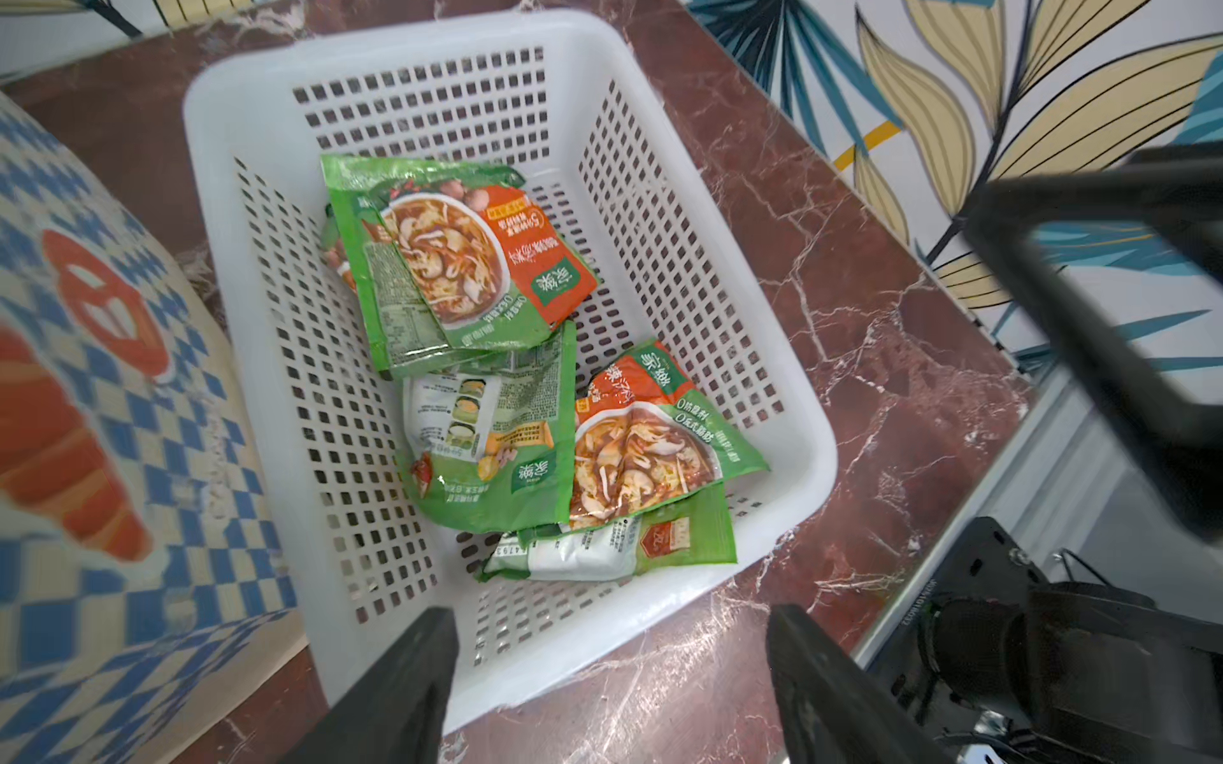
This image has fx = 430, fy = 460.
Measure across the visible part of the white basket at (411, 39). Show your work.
Real size ~ 26.9 cm
Opposite edges: (252, 421), (753, 273)
Size in the image = sqrt((753 - 252)**2 + (421 - 273)**2) = 522 px
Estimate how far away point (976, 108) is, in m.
0.388
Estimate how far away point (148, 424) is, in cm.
13.4
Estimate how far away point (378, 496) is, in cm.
24.6
